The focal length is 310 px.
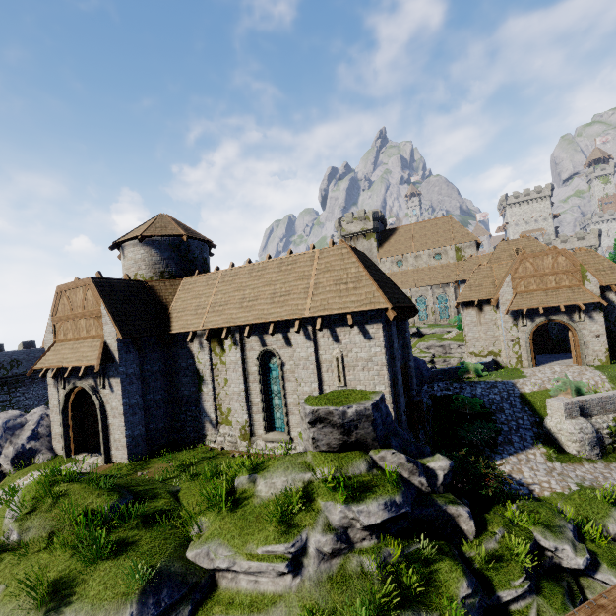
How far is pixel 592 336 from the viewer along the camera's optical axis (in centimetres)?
2354

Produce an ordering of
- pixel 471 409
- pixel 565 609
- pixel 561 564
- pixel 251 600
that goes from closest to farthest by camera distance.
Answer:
1. pixel 251 600
2. pixel 565 609
3. pixel 561 564
4. pixel 471 409

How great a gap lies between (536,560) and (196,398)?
49.3 feet

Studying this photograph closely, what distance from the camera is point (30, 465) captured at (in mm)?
16318

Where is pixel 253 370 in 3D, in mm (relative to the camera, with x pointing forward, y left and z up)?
(15159, 2634, -3020)

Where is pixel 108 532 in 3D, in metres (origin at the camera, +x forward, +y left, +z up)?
(8.05, 5.12, -5.78)

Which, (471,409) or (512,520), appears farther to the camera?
(471,409)

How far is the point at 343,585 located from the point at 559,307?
26.1m

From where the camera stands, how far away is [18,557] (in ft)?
26.2

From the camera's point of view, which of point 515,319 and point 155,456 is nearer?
point 155,456

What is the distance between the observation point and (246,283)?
1623 centimetres

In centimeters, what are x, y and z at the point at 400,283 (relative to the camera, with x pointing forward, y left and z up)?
(5015, -1464, 381)

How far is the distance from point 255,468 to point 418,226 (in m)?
52.1

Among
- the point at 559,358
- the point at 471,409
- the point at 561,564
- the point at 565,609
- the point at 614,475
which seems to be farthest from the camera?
the point at 559,358

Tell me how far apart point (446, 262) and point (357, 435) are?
4618 centimetres

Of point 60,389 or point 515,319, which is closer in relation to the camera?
point 60,389

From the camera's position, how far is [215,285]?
56.8 feet

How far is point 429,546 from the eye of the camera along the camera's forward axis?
823 cm

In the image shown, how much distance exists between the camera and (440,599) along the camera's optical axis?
7438 millimetres

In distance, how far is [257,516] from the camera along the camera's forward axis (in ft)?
27.6

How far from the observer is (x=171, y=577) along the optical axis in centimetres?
734

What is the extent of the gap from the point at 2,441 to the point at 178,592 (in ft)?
52.7

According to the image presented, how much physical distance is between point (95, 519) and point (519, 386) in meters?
23.6
